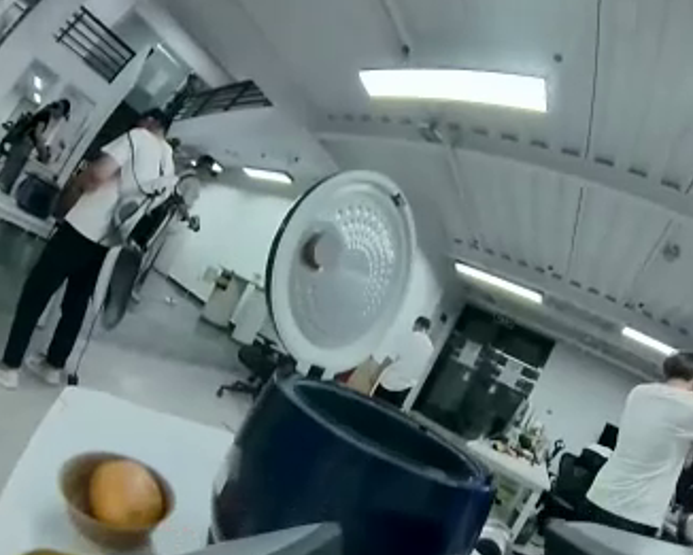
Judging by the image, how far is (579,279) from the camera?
121.47 inches

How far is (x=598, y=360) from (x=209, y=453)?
4640 millimetres

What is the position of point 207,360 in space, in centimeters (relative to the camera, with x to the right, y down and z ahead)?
(-150.4, 80.6, 339.2)

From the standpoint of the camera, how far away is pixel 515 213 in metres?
2.96

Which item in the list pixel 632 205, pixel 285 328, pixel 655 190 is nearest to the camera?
pixel 285 328

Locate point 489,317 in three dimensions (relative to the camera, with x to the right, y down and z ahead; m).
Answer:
(1.972, 0.504, 4.152)

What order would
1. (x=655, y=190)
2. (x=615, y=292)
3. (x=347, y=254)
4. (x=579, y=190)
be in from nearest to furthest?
(x=347, y=254) < (x=655, y=190) < (x=579, y=190) < (x=615, y=292)

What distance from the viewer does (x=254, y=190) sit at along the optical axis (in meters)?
5.30

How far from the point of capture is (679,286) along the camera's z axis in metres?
1.96

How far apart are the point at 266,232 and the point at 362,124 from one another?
2236mm

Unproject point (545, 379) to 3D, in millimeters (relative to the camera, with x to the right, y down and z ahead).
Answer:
(2655, 1297, 3602)

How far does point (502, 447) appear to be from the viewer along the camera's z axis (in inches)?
75.45

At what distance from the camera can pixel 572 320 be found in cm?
339.2

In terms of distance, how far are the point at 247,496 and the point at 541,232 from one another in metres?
3.43

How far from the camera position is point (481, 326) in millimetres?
4163

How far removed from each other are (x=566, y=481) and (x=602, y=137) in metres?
2.46

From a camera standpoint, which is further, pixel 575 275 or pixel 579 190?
pixel 575 275

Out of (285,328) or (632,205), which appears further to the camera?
(632,205)

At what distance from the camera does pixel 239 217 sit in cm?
522.9

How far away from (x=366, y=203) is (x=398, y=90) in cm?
188.3

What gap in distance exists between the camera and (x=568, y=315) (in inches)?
135.25

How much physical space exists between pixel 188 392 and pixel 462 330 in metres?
3.42

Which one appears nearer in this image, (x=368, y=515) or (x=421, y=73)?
(x=368, y=515)
